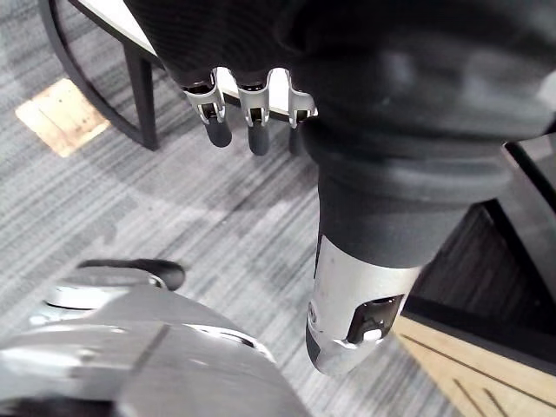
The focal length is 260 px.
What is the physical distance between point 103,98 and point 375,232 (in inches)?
27.57

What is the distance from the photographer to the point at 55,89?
0.556 meters

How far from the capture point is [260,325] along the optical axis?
0.684 metres

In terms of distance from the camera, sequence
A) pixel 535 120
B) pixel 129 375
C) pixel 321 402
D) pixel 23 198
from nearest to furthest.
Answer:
pixel 535 120 → pixel 129 375 → pixel 23 198 → pixel 321 402

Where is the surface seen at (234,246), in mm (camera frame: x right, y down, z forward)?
(-130, 77, 676)

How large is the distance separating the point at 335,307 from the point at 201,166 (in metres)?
0.628

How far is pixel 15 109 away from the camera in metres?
0.525

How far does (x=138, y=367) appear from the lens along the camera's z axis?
164mm

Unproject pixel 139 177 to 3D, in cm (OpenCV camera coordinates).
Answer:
(-33.6, -8.9, 60.6)

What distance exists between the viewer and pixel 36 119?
1.772ft

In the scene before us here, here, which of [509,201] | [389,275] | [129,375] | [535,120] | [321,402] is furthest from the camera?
[509,201]

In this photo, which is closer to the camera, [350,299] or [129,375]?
[350,299]

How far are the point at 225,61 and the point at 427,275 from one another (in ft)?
3.257

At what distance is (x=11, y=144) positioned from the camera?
0.520 m

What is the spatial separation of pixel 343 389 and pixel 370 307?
0.832m

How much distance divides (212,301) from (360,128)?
25.80 inches

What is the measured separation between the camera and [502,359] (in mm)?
410

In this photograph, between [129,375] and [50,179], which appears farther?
[50,179]

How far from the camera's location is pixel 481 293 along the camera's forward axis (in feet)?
3.261

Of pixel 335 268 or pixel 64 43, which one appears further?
pixel 64 43

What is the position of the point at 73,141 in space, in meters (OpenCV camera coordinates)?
(-0.454, -0.161, 0.563)

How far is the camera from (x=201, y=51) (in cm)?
8.3

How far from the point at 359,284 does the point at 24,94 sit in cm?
76.3
